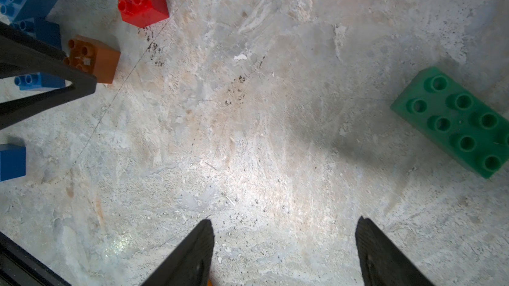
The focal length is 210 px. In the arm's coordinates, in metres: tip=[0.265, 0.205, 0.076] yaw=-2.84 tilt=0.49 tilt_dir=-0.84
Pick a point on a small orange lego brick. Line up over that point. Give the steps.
Small orange lego brick: at (95, 58)
Spot straight below the gripper: (299, 179)
Gap right in the picture ~ -0.182 m
Gap up in the picture ~ 0.094 m
Picture right, in the arm's axes = (cos(yaw), sin(yaw)) = (cos(-2.84), sin(-2.84)) = (-0.955, -0.297)
Picture up, in the arm's axes = (-sin(yaw), cos(yaw)) = (0.297, -0.955)
Move = gap right * picture right + gap up * picture up = -0.182 * (-0.955, -0.297) + 0.094 * (0.297, -0.955) = (0.202, -0.036) m
Target = tip + move = (0.265, 0.205) + (0.202, -0.036) = (0.467, 0.169) m
Length of the move = sqrt(0.202**2 + (-0.036)**2) = 0.205 m
Lined up to begin with (within 0.02 m)? 0.205 >= 0.02, so no
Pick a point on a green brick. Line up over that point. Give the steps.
Green brick: at (440, 108)
Spot straight below the gripper: (299, 179)
Gap right in the picture ~ 0.089 m
Gap up in the picture ~ 0.054 m
Picture right, in the arm's axes = (cos(yaw), sin(yaw)) = (cos(-2.84), sin(-2.84)) = (-0.955, -0.297)
Picture up, in the arm's axes = (-sin(yaw), cos(yaw)) = (0.297, -0.955)
Move = gap right * picture right + gap up * picture up = 0.089 * (-0.955, -0.297) + 0.054 * (0.297, -0.955) = (-0.069, -0.078) m
Target = tip + move = (0.265, 0.205) + (-0.069, -0.078) = (0.196, 0.127) m
Length of the move = sqrt((-0.069)**2 + (-0.078)**2) = 0.104 m
Lined up to begin with (within 0.02 m)? 0.104 >= 0.02, so no
